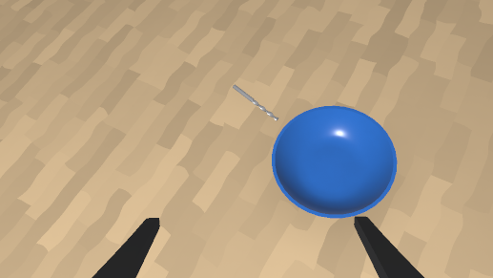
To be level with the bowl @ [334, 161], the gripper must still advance 197 mm.
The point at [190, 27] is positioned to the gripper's left.
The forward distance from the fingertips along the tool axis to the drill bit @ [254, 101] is 259 mm.
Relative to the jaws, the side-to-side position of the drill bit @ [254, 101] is 3 mm left.
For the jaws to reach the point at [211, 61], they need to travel 53 mm left, 38 mm up and 311 mm forward.
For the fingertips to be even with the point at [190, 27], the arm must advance 355 mm.
